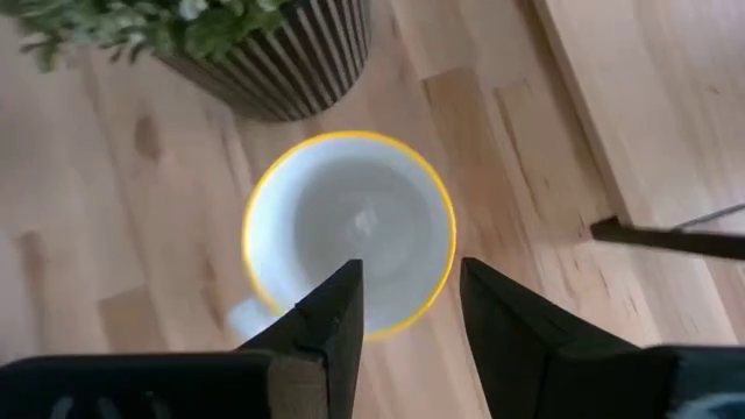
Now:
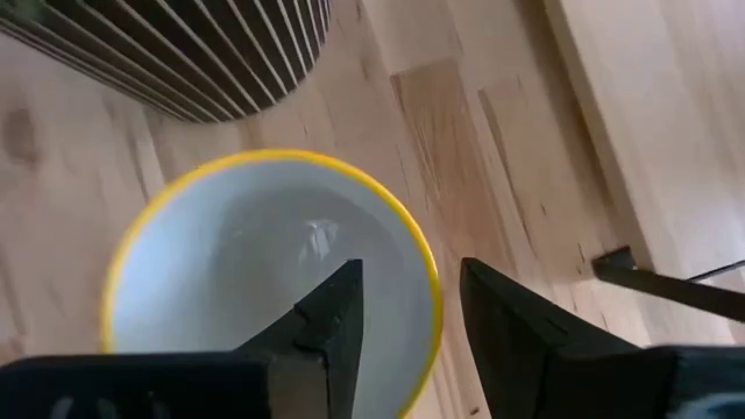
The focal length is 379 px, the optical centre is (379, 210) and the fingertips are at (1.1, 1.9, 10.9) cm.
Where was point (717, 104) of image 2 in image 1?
[685, 98]
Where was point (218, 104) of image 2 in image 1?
[291, 107]
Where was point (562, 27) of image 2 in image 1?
[553, 35]
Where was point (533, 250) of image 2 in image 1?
[540, 218]
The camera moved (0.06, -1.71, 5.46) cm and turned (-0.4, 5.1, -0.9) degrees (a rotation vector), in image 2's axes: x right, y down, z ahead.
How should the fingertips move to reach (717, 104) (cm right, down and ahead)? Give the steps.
In image 1: (685, 98)
Lens distortion: small
Without the rotation = (685, 98) rotated by (0.4, -5.1, 0.9) degrees = (635, 107)
Parallax in x = 635 - 717 = -82 px
Pixels from centre = 635 - 379 = 256 px
Depth = (focal length × move right - pixels from centre × move ahead) / parallax = (379 × 0.06 - 256 × 5.46) / (-82) = (22.74 - 1397.76) / (-82) = -1375.02 / (-82) = 16.8 cm
Right of the camera ≈ 15.2 cm
Down from the camera ≈ -4.8 cm
From the fingertips = (right, down, depth) - fingertips = (15.2, -4.8, 16.8) - (1.1, 1.9, 10.9) = (14.1, -6.7, 5.9) cm
Would the fingertips close on that exact spot? no
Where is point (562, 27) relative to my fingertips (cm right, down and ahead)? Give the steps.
In image 1: (553, 35)
Lens distortion: small
Without the rotation = (553, 35) rotated by (0.4, -5.1, 0.9) degrees = (517, 41)
Parallax in x = 517 - 562 = -45 px
Pixels from centre = 517 - 379 = 138 px
Depth = (focal length × move right - pixels from centre × move ahead) / parallax = (379 × 0.06 - 138 × 5.46) / (-45) = (22.74 - 753.48) / (-45) = -730.74 / (-45) = 16.2 cm
Right of the camera = (x - centre x) × depth / focal length = (562 - 379) × 16.2 / 379 = 7.8 cm
Down from the camera = (y - centre y) × depth / focal length = (27 - 210) × 16.2 / 379 = -7.8 cm
From the fingertips = (right, down, depth) - fingertips = (7.8, -7.8, 16.2) - (1.1, 1.9, 10.9) = (6.7, -9.7, 5.3) cm
Would the fingertips close on that exact spot? no
